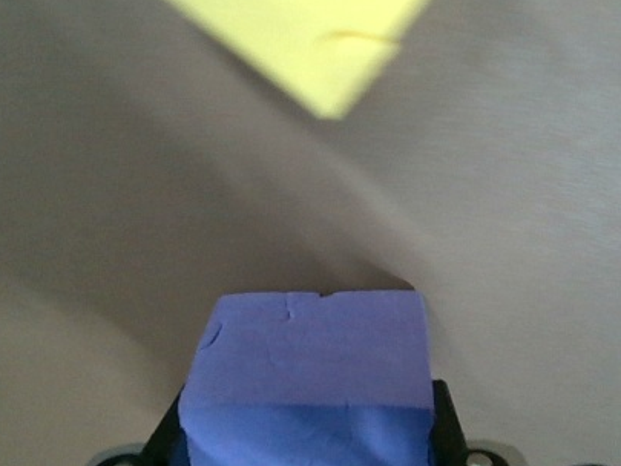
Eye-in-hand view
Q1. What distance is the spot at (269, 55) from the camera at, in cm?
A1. 10.5 cm

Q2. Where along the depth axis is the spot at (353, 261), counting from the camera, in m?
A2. 0.180 m

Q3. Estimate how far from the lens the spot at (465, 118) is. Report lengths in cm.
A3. 16.3 cm

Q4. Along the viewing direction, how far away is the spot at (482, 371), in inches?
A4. 7.4 in

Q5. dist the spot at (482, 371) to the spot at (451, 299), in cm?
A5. 2.7 cm

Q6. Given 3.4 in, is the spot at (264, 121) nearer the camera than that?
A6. Nope

